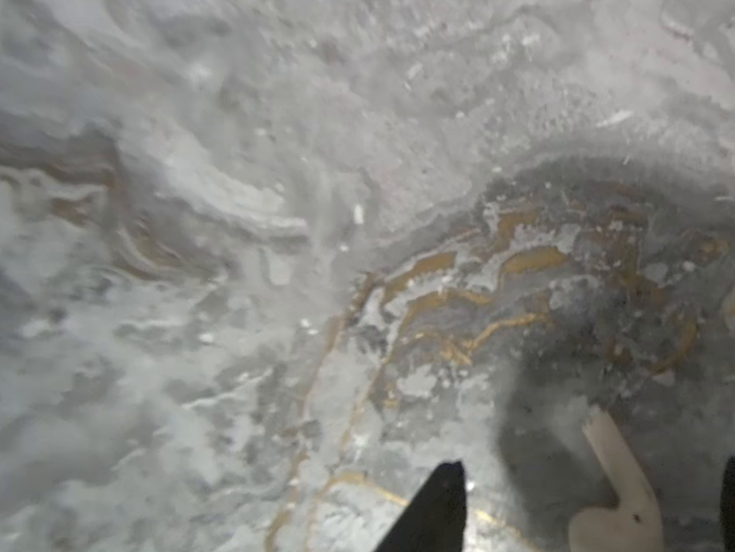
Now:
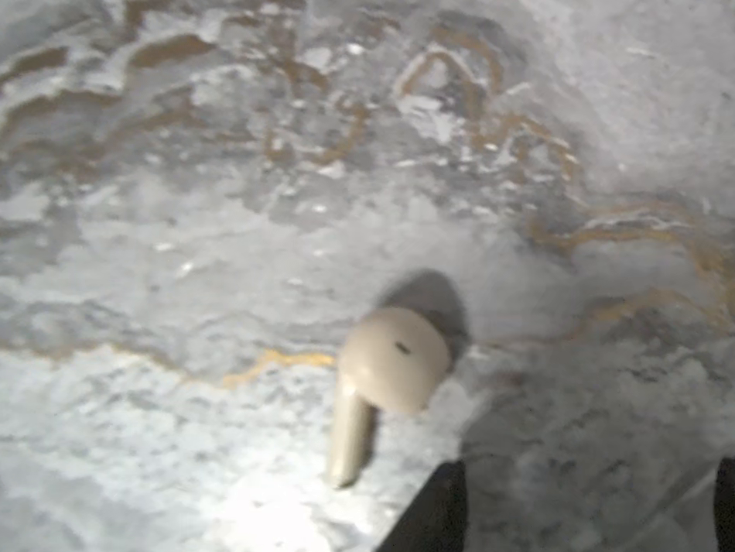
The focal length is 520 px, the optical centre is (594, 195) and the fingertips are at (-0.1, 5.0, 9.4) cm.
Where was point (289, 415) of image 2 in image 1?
out of view
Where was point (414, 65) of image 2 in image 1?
out of view
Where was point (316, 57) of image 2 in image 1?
[655, 272]
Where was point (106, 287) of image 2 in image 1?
[475, 461]
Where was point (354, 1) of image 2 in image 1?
[690, 221]
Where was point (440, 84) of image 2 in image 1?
out of view
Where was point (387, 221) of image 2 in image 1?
[712, 431]
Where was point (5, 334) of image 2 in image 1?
[400, 489]
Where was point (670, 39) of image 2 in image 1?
out of view
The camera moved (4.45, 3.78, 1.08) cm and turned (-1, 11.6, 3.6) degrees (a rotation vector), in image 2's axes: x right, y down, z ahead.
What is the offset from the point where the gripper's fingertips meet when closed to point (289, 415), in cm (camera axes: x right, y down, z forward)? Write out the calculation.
Match in image 1: out of view, so can't triangulate
Estimated depth ≈ 9.6 cm
Right of the camera ≈ -5.6 cm
Down from the camera ≈ 3.8 cm
Offset = (right, down, depth) - fingertips = (-5.6, 3.8, 9.6) - (-0.1, 5.0, 9.4) = (-5.5, -1.2, 0.2) cm
Between the fingers? no
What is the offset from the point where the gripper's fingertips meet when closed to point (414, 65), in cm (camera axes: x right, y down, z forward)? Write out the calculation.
Match in image 1: out of view, so can't triangulate
Estimated depth ≈ 10.1 cm
Right of the camera = (x - centre x) · depth / focal length = (414 - 594) · 10.1 / 520 = -3.5 cm
Down from the camera = (y - centre y) · depth / focal length = (65 - 195) · 10.1 / 520 = -2.5 cm
Offset = (right, down, depth) - fingertips = (-3.5, -2.5, 10.1) - (-0.1, 5.0, 9.4) = (-3.4, -7.5, 0.7) cm
Between the fingers? no
